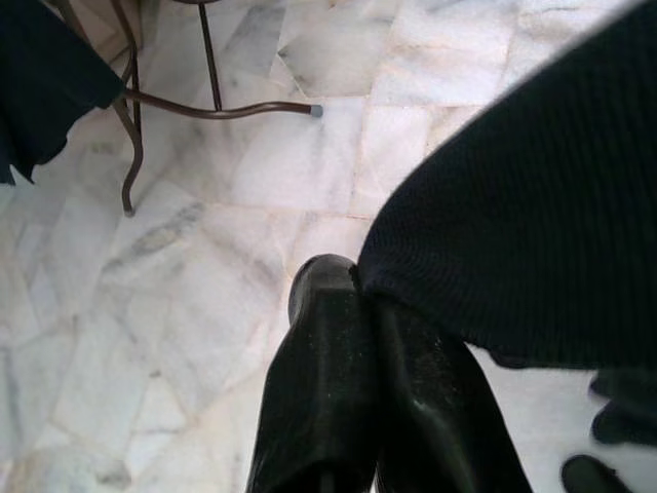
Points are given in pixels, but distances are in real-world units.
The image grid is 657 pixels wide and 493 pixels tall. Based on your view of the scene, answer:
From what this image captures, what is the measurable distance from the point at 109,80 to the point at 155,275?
578 millimetres

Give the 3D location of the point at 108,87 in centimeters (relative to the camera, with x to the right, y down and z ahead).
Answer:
(-29.8, -20.8, 54.3)

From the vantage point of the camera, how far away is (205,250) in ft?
3.162

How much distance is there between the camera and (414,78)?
84.7cm

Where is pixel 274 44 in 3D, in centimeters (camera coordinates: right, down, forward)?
(-15.1, -51.7, 106.3)

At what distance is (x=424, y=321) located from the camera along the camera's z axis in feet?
0.204

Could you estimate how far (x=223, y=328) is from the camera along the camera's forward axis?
88.4 cm

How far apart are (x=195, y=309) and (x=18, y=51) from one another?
596 mm

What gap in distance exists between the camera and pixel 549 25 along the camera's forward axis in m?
0.758

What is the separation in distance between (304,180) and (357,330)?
2.783ft

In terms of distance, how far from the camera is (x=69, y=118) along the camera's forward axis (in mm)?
557

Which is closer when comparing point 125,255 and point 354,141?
point 354,141

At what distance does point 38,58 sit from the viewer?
0.476 m

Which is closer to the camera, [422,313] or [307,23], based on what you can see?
[422,313]

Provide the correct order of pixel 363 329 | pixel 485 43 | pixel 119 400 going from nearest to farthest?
pixel 363 329, pixel 485 43, pixel 119 400

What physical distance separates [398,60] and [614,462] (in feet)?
2.608

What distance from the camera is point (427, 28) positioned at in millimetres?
868

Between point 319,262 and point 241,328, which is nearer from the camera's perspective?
point 319,262

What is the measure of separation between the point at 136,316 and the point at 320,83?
71.7 cm

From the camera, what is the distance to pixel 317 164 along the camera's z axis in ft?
2.917

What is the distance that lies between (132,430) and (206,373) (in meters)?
0.239

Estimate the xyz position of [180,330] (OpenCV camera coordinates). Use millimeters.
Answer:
(-347, 195, 935)

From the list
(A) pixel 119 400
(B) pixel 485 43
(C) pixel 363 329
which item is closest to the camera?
(C) pixel 363 329
